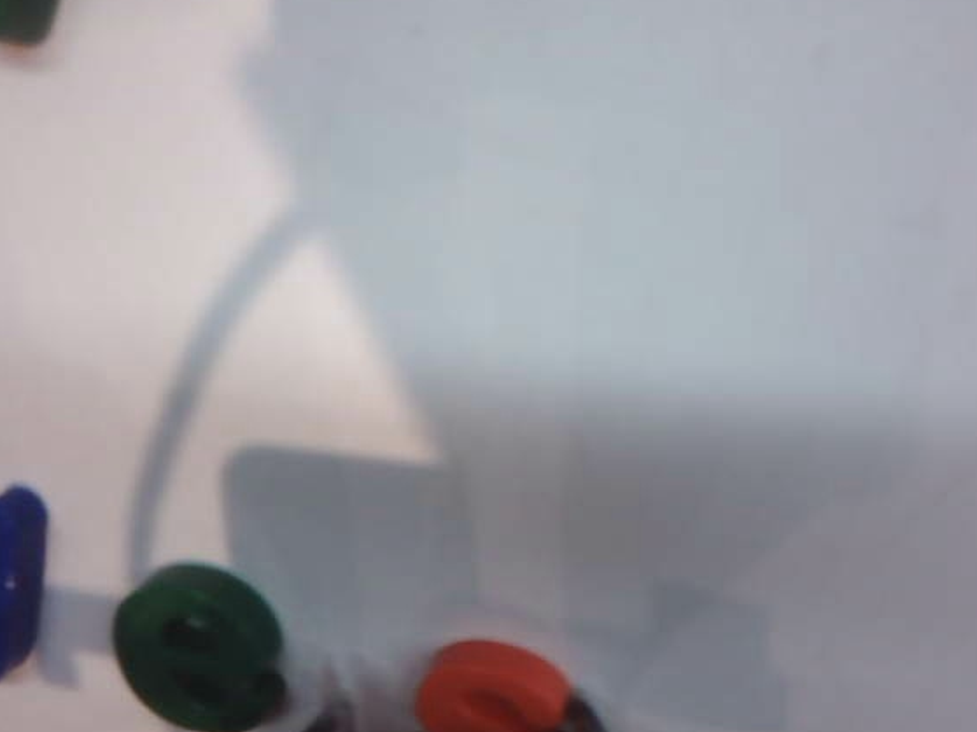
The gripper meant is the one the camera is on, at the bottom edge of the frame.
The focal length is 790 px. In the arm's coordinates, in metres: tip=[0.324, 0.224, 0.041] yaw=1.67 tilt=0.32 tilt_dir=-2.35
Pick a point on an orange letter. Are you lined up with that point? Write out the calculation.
Orange letter: at (489, 706)
Going straight down, the gripper lands at: (462, 715)
Gap right in the picture ≈ 0.004 m
Gap up in the picture ≈ 0.002 m
Picture right, in the arm's axes = (cos(yaw), sin(yaw)) = (cos(1.67), sin(1.67)) = (-0.099, 0.995)
Picture up, in the arm's axes = (-sin(yaw), cos(yaw)) = (-0.995, -0.099)
Move = gap right * picture right + gap up * picture up = 0.004 * (-0.099, 0.995) + 0.002 * (-0.995, -0.099) = (-0.002, 0.004) m
Goal = tip + move = (0.324, 0.224) + (-0.002, 0.004) = (0.322, 0.228) m
Distance to move = sqrt((-0.002)^2 + 0.004^2) = 0.004 m
Lined up (within 0.02 m)? 0.004 < 0.02, so yes
